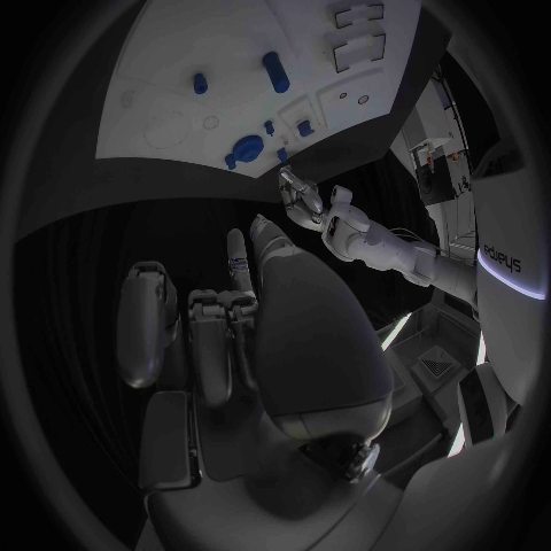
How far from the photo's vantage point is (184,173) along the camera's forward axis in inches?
10.29

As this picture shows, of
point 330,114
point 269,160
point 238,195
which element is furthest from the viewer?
point 238,195

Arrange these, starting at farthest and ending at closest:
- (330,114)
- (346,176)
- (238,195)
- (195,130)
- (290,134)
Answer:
(346,176) → (238,195) → (290,134) → (330,114) → (195,130)

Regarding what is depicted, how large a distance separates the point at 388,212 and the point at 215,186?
1336mm

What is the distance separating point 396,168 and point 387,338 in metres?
1.719

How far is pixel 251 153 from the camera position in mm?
259

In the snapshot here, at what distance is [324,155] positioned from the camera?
41.2 cm

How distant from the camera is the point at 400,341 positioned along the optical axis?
2.274 metres

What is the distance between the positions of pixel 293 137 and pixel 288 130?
3.2 cm

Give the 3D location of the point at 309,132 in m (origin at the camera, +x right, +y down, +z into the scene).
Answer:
(0.071, -0.210, 0.233)

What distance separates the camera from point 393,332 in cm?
167.9

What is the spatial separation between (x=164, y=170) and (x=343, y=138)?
426 millimetres

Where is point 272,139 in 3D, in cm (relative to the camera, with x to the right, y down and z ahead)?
(0.3, -22.1, 26.9)

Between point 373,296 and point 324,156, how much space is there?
1125 mm

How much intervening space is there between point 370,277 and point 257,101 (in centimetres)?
128.4

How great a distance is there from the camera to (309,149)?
1.163 ft

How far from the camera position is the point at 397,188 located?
38.46 inches

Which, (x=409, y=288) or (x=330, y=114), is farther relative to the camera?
(x=409, y=288)

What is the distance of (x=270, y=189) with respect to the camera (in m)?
0.600

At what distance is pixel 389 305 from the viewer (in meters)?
1.166

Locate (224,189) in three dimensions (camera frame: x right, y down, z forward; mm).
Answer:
(-142, -206, 430)

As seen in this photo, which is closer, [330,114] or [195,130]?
[195,130]
